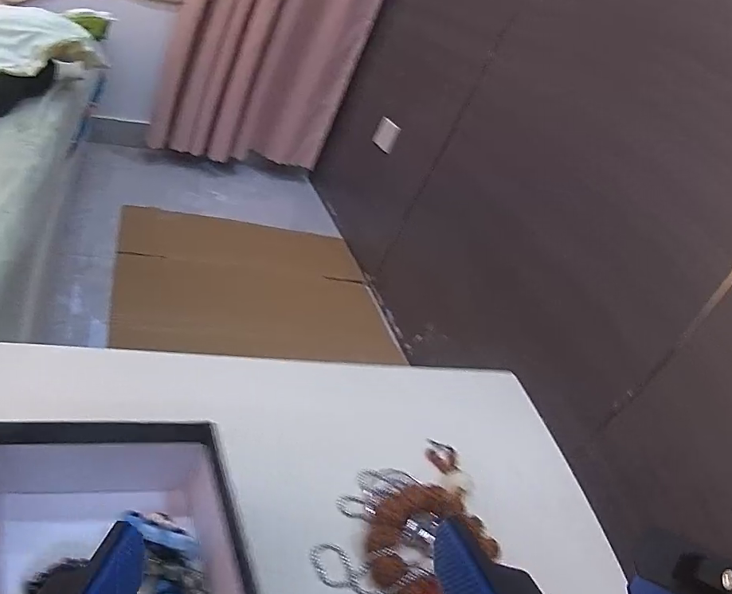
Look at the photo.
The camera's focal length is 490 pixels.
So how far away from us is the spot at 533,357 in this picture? 35.2 inches
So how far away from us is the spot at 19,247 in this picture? 14.9 inches
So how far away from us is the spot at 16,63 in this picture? 20.1 inches
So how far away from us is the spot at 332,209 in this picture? 66.9 inches
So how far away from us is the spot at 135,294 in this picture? 39.7 inches
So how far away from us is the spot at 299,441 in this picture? 11.8 inches
